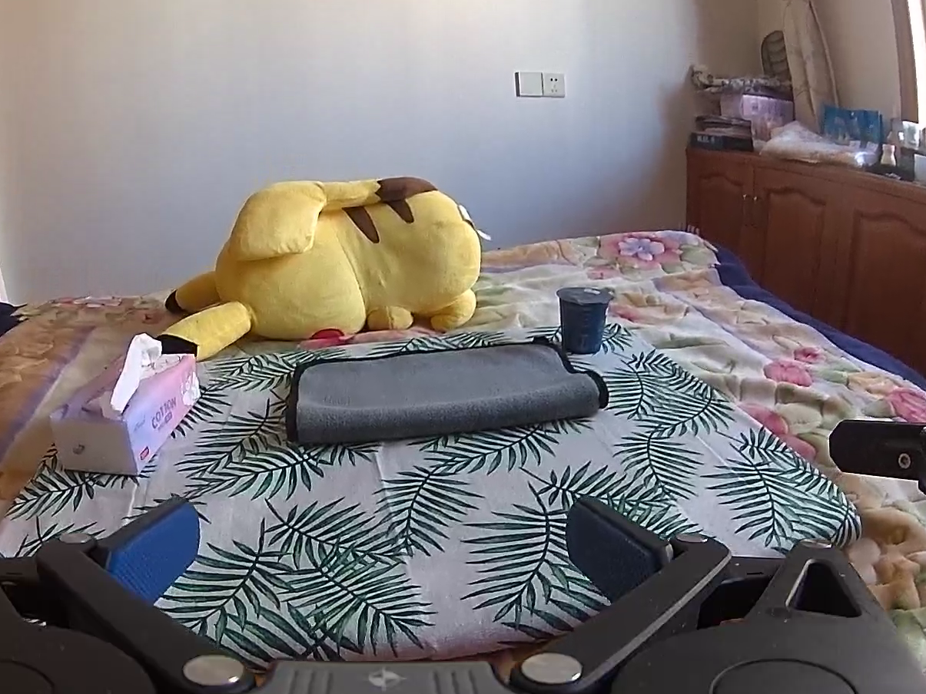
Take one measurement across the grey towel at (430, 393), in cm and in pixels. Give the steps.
Real size: about 28.7 cm
Endpoints: (286, 409), (600, 376)
Apparent size = sqrt((600 - 286)^2 + (409 - 376)^2) = 316 px
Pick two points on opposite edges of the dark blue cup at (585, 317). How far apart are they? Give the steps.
Real size: about 7.8 cm
Endpoints: (584, 288), (587, 354)
Apparent size = sqrt((587 - 584)^2 + (354 - 288)^2) = 66 px
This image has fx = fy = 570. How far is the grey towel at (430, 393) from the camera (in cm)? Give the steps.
Distance = focal length * real size / apparent size = 570 * 28.7 / 316 = 51.8 cm
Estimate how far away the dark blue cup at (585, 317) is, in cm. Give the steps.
Distance = focal length * real size / apparent size = 570 * 7.8 / 66 = 67.4 cm
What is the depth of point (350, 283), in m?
0.781
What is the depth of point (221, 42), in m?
1.495
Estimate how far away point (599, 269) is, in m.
1.031
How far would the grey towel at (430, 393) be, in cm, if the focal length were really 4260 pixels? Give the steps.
Distance = focal length * real size / apparent size = 4260 * 28.7 / 316 = 386.9 cm
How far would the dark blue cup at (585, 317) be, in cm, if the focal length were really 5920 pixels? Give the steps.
Distance = focal length * real size / apparent size = 5920 * 7.8 / 66 = 699.6 cm
